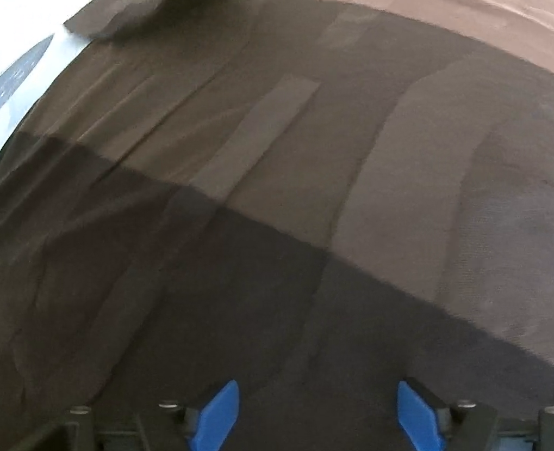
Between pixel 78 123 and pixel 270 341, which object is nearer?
pixel 270 341

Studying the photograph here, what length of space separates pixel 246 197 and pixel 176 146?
0.067 metres

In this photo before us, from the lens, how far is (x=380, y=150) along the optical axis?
0.206 metres

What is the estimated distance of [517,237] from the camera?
0.160 m

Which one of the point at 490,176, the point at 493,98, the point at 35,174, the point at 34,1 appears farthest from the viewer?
the point at 34,1

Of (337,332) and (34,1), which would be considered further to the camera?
(34,1)

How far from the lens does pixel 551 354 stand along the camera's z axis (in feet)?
0.448

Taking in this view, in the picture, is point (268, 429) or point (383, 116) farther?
point (383, 116)

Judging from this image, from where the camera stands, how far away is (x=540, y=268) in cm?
15.1

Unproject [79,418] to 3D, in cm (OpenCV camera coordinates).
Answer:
(-4.7, 4.2, 7.9)

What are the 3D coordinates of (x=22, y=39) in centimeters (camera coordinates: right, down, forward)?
(-35.1, -26.7, 43.6)

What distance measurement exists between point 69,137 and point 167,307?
0.577 feet

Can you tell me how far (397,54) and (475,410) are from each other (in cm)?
23.5

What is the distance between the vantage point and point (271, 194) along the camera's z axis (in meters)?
0.207

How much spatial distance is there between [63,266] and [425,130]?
0.719 feet

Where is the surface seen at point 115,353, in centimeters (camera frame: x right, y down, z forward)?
(-8.1, 6.0, 18.4)

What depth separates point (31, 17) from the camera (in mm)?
474

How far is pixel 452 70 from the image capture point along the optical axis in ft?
0.768

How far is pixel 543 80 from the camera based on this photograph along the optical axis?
21.9cm

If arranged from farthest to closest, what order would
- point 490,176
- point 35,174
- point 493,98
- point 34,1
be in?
point 34,1 → point 35,174 → point 493,98 → point 490,176

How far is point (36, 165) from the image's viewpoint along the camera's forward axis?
272mm

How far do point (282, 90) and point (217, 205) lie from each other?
0.090 metres

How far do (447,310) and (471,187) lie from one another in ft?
0.205
